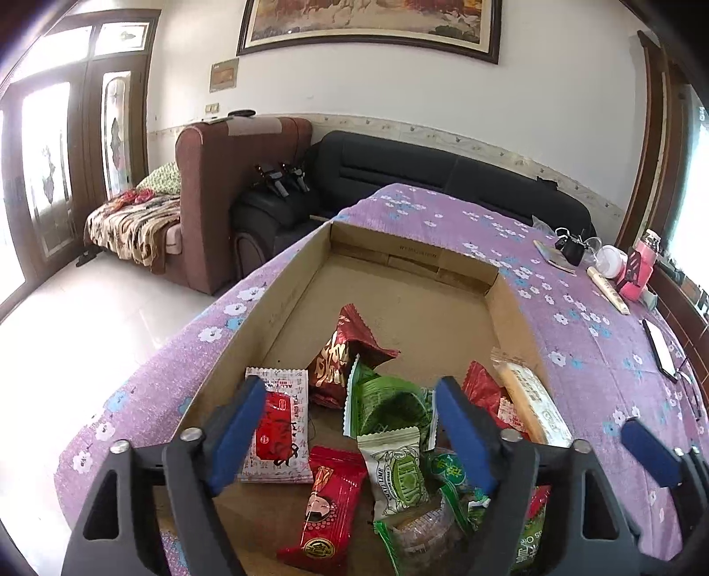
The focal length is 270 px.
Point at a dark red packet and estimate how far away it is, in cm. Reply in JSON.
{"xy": [328, 371], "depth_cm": 15.3}
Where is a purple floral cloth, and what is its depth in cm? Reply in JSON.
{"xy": [146, 406], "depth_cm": 13.0}
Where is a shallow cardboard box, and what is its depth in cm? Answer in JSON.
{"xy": [432, 302], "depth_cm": 26.5}
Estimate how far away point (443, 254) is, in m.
0.287
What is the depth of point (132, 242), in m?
1.243
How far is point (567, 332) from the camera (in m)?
0.267
